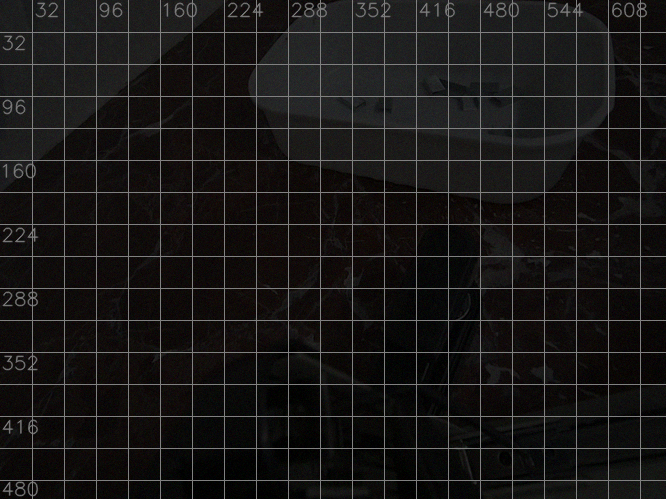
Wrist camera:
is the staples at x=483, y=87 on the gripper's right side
yes

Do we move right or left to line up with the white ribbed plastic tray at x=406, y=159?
Pretty sure it's right.

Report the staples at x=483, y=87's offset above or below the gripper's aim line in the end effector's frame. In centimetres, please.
Looks like 2.4 cm up.

